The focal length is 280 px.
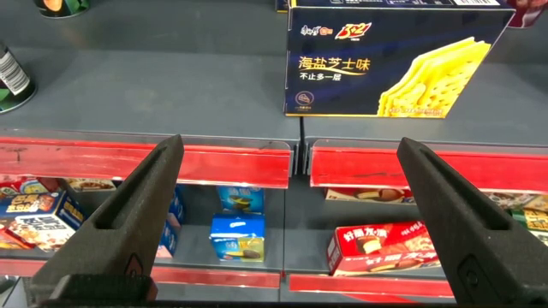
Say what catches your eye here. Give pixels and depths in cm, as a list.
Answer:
- dark blue cracker box [390, 59]: 22.4 cm

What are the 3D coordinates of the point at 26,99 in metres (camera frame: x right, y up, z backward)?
(-0.260, 0.056, -0.292)

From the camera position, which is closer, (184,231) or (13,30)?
(13,30)

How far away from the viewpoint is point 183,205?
25.68 inches

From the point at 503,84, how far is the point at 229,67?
30.4 cm

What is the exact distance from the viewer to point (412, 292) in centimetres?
56.7

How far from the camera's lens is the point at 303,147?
261 millimetres

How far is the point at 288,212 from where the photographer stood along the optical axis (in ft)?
2.12

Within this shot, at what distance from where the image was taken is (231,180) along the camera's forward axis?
0.27m

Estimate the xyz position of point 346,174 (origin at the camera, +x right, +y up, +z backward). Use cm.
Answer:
(6.9, -2.0, -26.2)

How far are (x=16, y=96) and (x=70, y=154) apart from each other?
91 mm

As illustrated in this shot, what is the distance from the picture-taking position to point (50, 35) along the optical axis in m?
0.38

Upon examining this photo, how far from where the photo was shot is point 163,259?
1.903 ft

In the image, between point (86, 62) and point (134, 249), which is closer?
point (134, 249)

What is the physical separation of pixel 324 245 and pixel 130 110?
47.4 centimetres

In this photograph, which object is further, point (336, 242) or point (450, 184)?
point (336, 242)

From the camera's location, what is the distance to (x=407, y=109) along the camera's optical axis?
26.3 cm

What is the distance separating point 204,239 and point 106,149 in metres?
0.40
